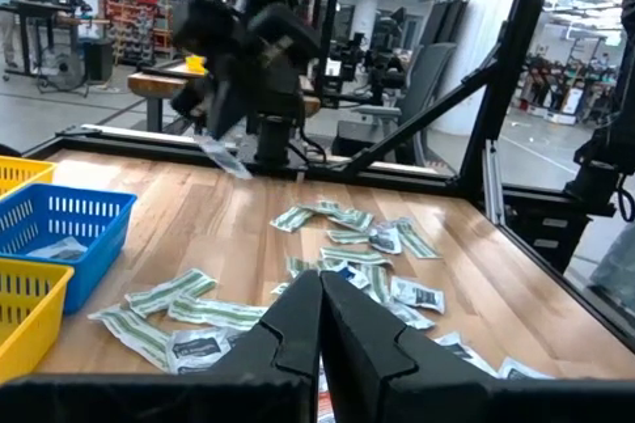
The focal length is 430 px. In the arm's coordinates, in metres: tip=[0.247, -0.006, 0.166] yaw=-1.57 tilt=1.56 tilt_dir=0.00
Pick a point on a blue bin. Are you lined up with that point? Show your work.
Blue bin: pixel (49, 212)
Spot straight below the gripper: below the picture
Error right in the picture ≈ -0.245 m
Error up in the picture ≈ 0.330 m
Picture right, in the arm's axes = (cos(yaw), sin(yaw)) = (cos(-1.57), sin(-1.57)) = (0.001, -1.000)
Picture up, in the arm's axes = (-sin(yaw), cos(yaw)) = (1.000, 0.001)
Move = error right × picture right + error up × picture up = -0.245 × (0.001, -1.000) + 0.330 × (1.000, 0.001) = (0.330, 0.245) m
New position = tip + move = (0.247, -0.006) + (0.330, 0.245) = (0.577, 0.239) m
Length of the move = √(0.330² + 0.245²) = 0.411 m
Lined up (within 0.02 m)? 0.411 ≥ 0.02, so no
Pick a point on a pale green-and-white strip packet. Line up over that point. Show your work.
Pale green-and-white strip packet: pixel (194, 283)
Spot straight below the gripper: below the picture
Error right in the picture ≈ -0.076 m
Error up in the picture ≈ 0.273 m
Picture right, in the arm's axes = (cos(yaw), sin(yaw)) = (cos(-1.57), sin(-1.57)) = (0.001, -1.000)
Picture up, in the arm's axes = (-sin(yaw), cos(yaw)) = (1.000, 0.001)
Move = error right × picture right + error up × picture up = -0.076 × (0.001, -1.000) + 0.273 × (1.000, 0.001) = (0.273, 0.076) m
New position = tip + move = (0.247, -0.006) + (0.273, 0.076) = (0.520, 0.070) m
Length of the move = √(0.273² + 0.076²) = 0.283 m
Already lined up (within 0.02 m)? 0.283 ≥ 0.02, so no
